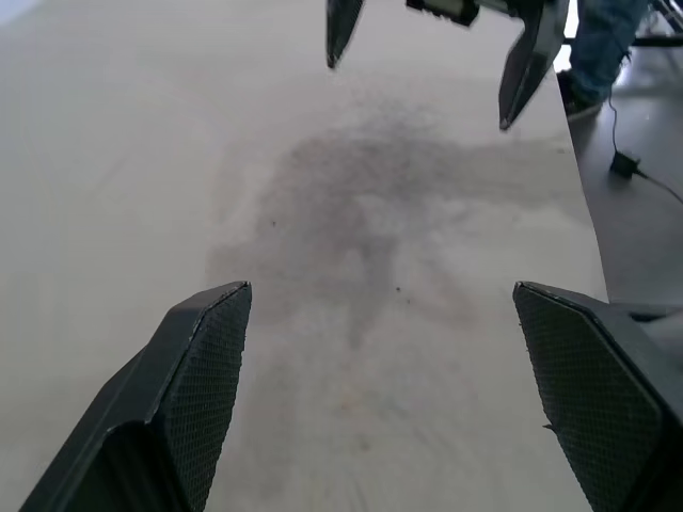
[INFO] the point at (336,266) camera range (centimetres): 27.3
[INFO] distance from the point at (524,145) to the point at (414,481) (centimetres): 28.4
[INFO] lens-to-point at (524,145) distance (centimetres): 35.1
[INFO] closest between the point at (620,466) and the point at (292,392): point at (620,466)
